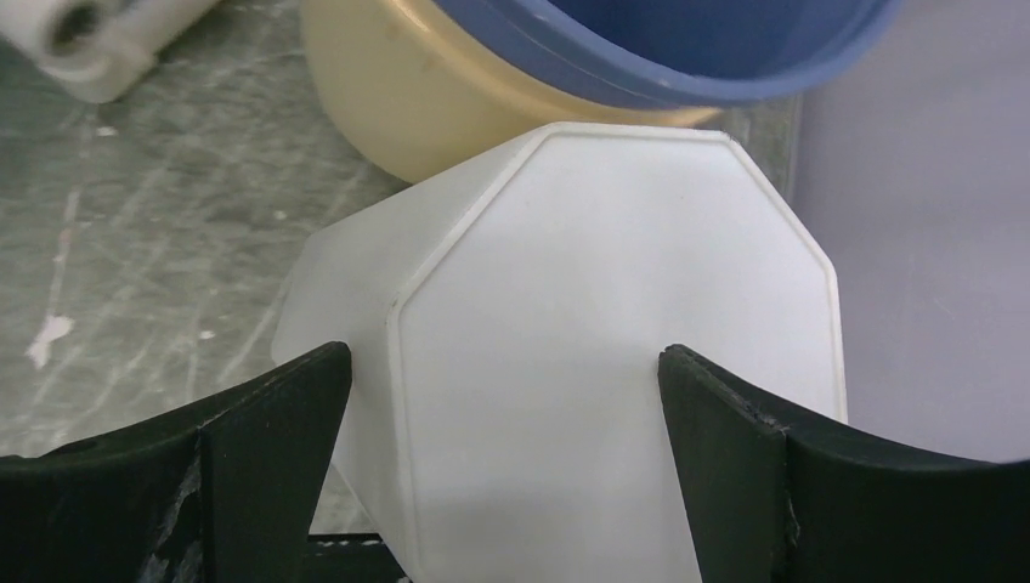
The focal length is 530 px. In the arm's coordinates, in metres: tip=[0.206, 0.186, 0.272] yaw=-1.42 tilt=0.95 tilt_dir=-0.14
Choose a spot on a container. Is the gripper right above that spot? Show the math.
Container: at (606, 243)
Where the gripper would land: (504, 355)
Gap right in the picture ~ 0.028 m
Gap up in the picture ~ 0.031 m
Picture right, in the arm's axes = (cos(yaw), sin(yaw)) = (cos(-1.42), sin(-1.42)) = (0.150, -0.989)
Picture up, in the arm's axes = (-sin(yaw), cos(yaw)) = (0.989, 0.150)
Move = gap right * picture right + gap up * picture up = 0.028 * (0.150, -0.989) + 0.031 * (0.989, 0.150) = (0.035, -0.023) m
Goal = tip + move = (0.206, 0.186) + (0.035, -0.023) = (0.241, 0.163) m
Length of the move = sqrt(0.035**2 + (-0.023)**2) = 0.042 m
Lined up (within 0.02 m)? 0.042 >= 0.02, so no
